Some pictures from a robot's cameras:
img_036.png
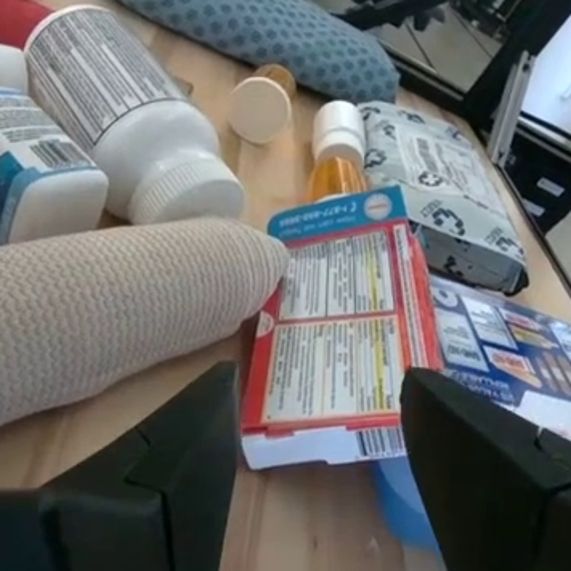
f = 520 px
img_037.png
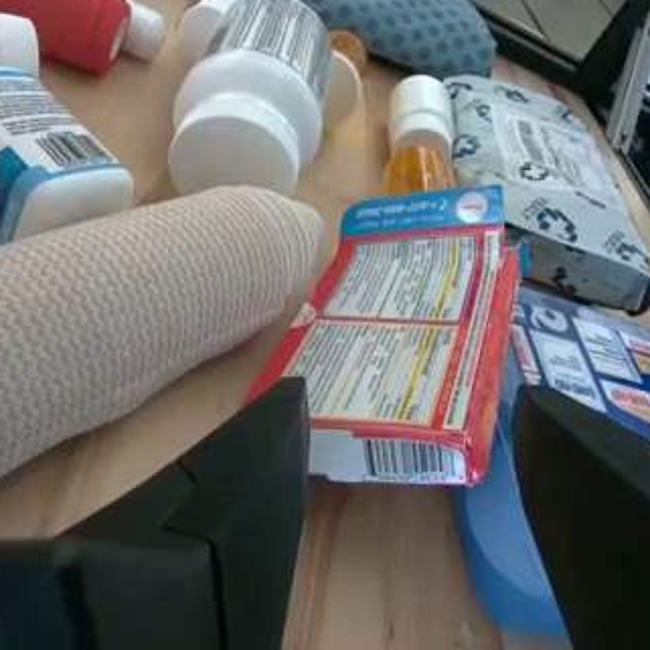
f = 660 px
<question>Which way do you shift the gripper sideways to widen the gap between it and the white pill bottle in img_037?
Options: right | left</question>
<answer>right</answer>
